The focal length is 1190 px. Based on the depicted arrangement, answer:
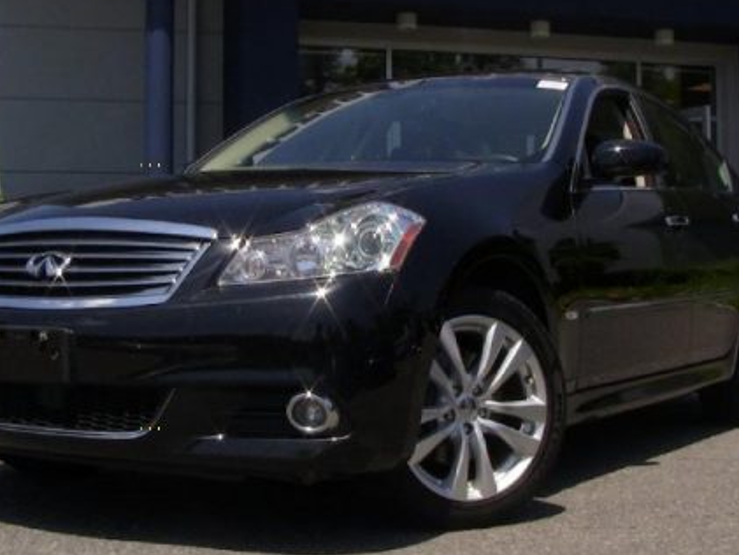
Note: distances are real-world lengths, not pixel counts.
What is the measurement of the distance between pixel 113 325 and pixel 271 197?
0.68 m

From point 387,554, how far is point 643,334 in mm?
1749

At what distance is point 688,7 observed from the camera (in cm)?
1194

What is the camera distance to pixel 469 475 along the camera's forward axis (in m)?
4.02

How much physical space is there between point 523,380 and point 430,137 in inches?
48.5

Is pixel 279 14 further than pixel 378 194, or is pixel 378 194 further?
pixel 279 14

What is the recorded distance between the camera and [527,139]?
4806 millimetres

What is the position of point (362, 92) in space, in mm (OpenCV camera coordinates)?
(-33, -865, 5507)

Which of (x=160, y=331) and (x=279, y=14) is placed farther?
(x=279, y=14)

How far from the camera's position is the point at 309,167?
4.73 m

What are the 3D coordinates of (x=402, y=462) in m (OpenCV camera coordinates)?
(0.10, 0.57, 3.71)

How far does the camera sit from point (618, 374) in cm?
485

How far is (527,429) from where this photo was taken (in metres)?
4.18

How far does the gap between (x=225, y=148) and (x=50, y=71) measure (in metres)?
6.01

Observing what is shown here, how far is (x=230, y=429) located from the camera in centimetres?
355

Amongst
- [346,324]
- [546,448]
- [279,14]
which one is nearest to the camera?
[346,324]

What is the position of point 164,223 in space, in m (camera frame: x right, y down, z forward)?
(-0.65, -0.17, 3.75)

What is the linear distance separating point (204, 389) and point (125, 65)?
8.11m

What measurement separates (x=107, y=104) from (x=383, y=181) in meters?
7.51

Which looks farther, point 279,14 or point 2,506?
point 279,14

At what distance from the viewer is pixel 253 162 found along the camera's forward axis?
5.09 m

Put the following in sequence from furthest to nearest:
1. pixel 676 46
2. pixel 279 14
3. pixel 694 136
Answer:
pixel 676 46 > pixel 279 14 > pixel 694 136

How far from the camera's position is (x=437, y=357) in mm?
3870
